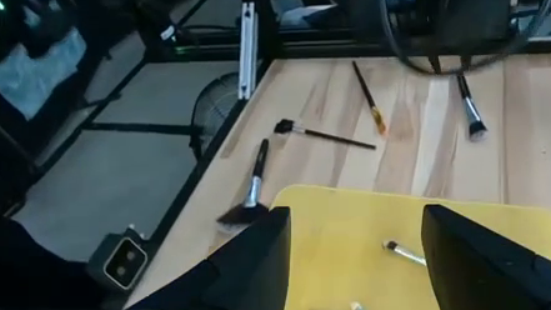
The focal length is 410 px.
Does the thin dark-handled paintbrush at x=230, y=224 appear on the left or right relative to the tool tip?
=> The answer is left.
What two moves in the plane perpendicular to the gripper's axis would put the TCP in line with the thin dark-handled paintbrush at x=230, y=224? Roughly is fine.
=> It's 5 inches to the left and 7 inches down in the gripper's frame.
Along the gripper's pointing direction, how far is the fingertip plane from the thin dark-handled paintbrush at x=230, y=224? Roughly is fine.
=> Looks like 12 inches.
